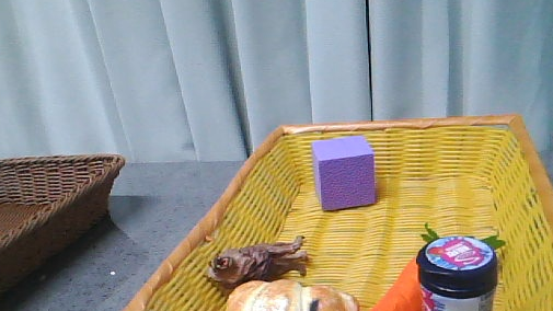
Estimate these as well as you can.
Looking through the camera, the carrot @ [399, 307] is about 38.3cm away.
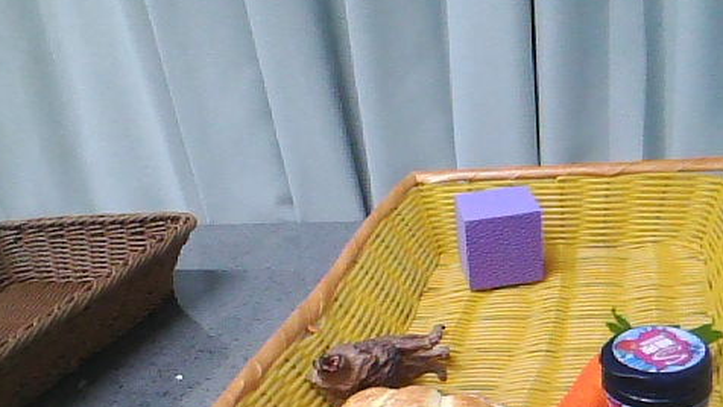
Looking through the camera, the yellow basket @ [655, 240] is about 62.7cm away.
